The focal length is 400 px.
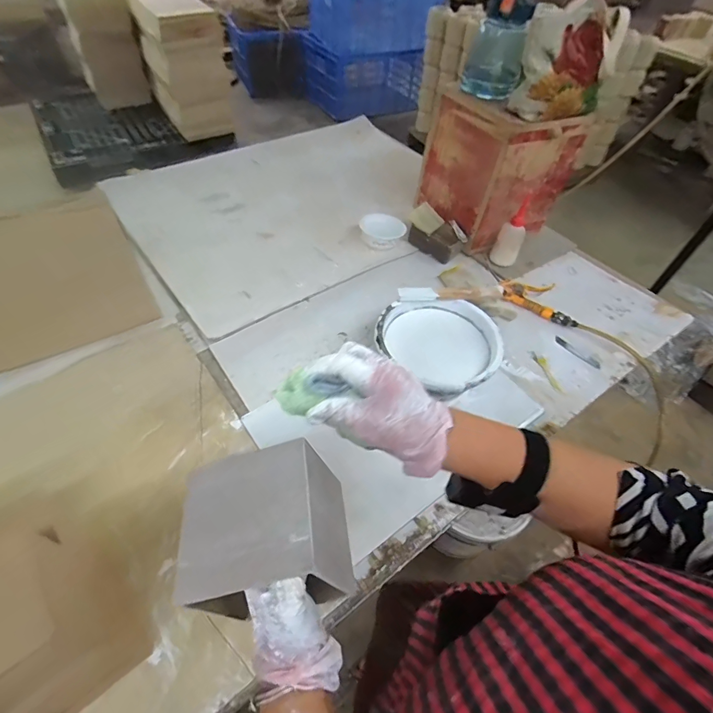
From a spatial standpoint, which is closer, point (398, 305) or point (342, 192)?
point (398, 305)

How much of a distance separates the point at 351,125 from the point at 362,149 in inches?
8.74

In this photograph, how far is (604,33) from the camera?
2.408 ft

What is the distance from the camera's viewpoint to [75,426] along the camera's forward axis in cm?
67.2

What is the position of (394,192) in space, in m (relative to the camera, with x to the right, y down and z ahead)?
(0.111, -0.474, 1.173)

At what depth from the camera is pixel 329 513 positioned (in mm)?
366

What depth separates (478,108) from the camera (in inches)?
33.13

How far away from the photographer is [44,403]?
714mm

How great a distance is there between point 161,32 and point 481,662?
2.92 meters

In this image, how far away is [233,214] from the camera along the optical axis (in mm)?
1061

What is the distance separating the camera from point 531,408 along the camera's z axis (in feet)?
2.37

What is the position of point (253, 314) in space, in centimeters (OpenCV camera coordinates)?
(-21.1, -8.7, 83.4)

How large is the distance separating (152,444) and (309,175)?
2.912 ft

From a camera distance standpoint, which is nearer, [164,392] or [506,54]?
[164,392]

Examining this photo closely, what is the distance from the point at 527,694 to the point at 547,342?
73.6 cm

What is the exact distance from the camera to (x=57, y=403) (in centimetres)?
71.5

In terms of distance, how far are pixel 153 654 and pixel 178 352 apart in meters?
0.48

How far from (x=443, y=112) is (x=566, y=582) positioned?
984mm

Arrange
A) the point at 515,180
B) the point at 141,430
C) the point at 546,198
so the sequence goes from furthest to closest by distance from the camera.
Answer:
1. the point at 546,198
2. the point at 515,180
3. the point at 141,430

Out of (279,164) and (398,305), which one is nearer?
(398,305)

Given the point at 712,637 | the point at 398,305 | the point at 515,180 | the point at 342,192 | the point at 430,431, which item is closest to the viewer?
the point at 712,637

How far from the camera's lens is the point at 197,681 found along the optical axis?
478mm

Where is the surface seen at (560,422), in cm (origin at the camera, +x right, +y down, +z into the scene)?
(36.1, 11.6, 71.7)
